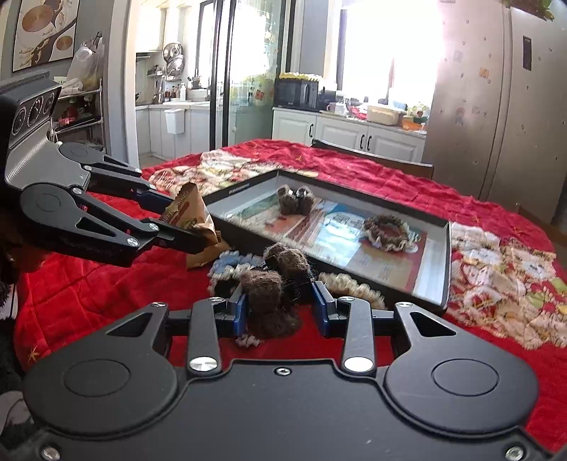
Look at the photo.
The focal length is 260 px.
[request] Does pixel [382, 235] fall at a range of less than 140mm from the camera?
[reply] No
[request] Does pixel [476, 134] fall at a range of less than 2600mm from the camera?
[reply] Yes
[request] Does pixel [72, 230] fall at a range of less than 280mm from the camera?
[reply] Yes
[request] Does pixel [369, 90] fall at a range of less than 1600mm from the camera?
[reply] No
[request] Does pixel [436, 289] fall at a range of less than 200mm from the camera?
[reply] No
